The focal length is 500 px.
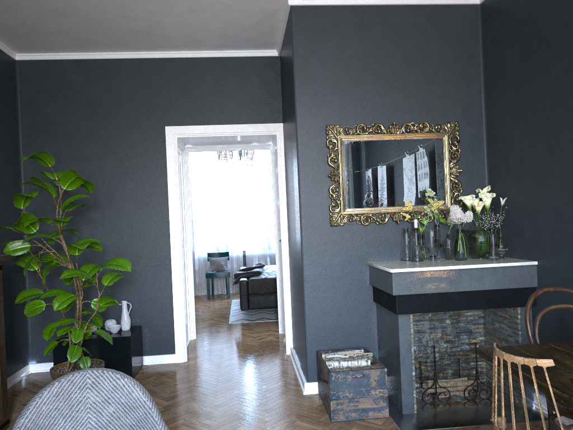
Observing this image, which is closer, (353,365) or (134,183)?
(353,365)

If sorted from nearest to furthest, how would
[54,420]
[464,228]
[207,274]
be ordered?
1. [54,420]
2. [464,228]
3. [207,274]

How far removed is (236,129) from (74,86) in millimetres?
1594

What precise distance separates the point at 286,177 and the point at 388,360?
79.3 inches

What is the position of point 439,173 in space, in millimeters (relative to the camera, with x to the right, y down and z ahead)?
(1188, -381, 3850)

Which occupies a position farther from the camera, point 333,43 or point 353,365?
point 333,43

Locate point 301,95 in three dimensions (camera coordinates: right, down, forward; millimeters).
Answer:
(113, -970, 3776)

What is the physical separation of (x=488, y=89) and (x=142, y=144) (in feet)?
10.2

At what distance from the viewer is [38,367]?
15.3 feet

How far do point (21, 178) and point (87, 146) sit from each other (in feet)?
2.21

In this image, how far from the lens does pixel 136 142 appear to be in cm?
478

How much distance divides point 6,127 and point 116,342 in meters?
2.16

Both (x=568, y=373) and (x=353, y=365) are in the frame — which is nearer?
(x=568, y=373)

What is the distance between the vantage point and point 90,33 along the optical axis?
426 cm

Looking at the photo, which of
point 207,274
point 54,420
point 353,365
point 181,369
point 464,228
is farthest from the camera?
point 207,274

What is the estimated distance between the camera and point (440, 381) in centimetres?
357

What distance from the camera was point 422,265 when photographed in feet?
11.0

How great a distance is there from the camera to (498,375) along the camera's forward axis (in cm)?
366

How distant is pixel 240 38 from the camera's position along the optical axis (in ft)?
14.9

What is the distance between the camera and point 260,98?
4889 millimetres

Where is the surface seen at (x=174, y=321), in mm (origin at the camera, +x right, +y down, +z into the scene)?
(-1074, 949, 4773)

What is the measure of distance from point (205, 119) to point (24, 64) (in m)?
1.77

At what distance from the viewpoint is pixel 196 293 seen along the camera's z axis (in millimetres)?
9335
